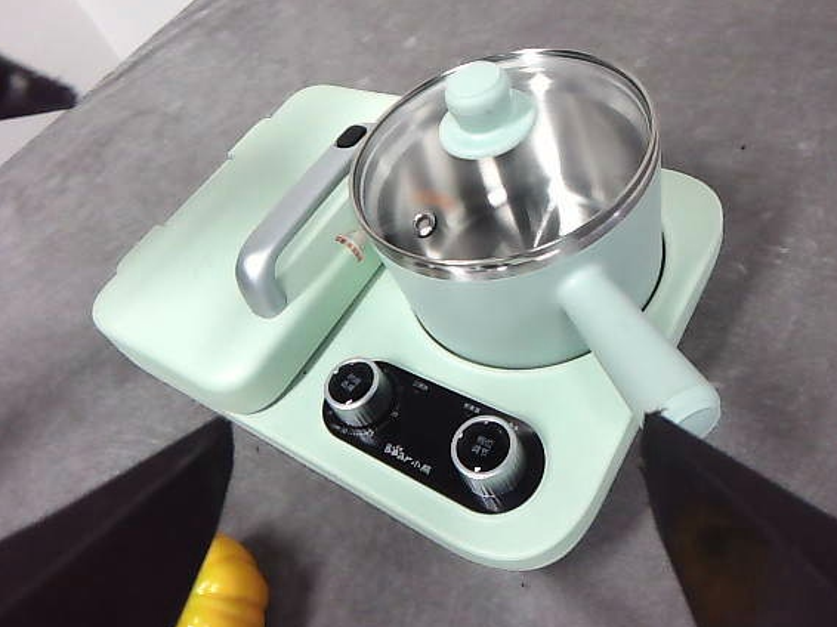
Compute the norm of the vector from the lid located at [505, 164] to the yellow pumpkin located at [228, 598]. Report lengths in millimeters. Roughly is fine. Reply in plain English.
The estimated distance from the yellow pumpkin located at [228, 598] to the lid located at [505, 164] is 256 millimetres.
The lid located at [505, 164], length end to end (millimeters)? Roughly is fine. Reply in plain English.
Physically, the lid located at [505, 164] is about 149 millimetres in length.
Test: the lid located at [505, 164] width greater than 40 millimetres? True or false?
true
